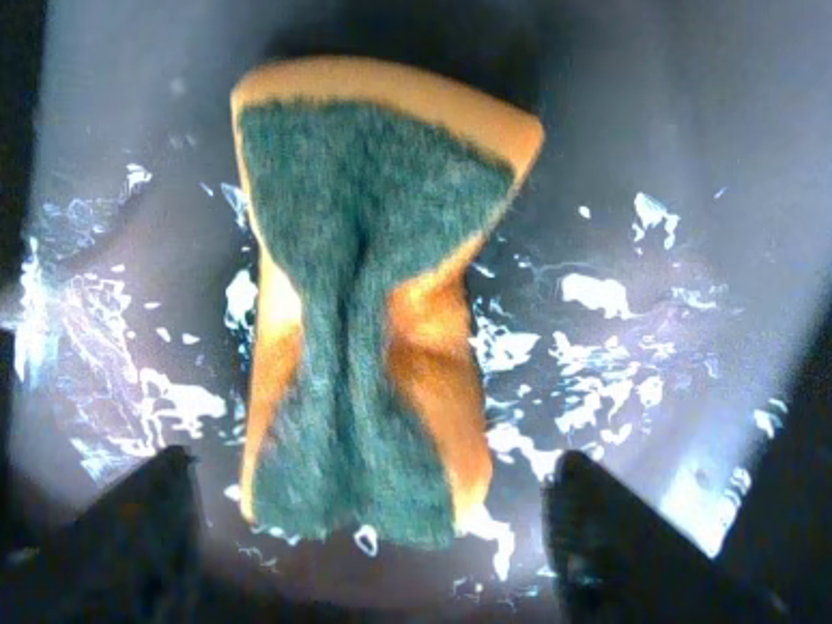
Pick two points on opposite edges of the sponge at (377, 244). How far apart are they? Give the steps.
Physical span ≈ 8.7 cm
Opposite edges: (357, 525), (390, 64)
Span in the image = sqrt((390 - 357)^2 + (525 - 64)^2) = 462 px
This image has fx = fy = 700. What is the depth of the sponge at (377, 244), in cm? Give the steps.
Depth = focal length * physical span / span in the image = 700 * 8.7 / 462 = 13.2 cm
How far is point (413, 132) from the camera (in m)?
0.111
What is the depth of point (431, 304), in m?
0.124
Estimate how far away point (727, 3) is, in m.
0.132
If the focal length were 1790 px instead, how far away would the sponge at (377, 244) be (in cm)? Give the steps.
Depth = focal length * physical span / span in the image = 1790 * 8.7 / 462 = 33.7 cm
